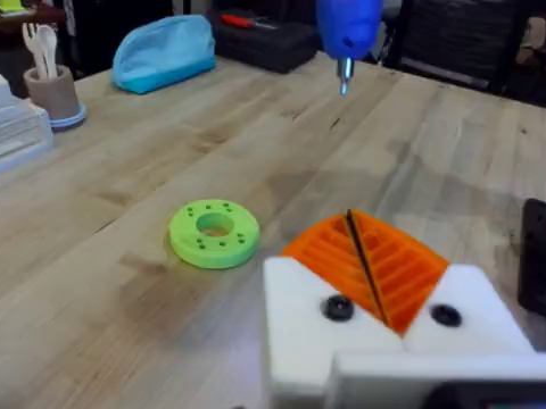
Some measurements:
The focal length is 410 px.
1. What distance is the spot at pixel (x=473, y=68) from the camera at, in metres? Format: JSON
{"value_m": 1.73}
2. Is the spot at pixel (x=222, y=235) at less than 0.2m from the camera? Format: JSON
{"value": false}
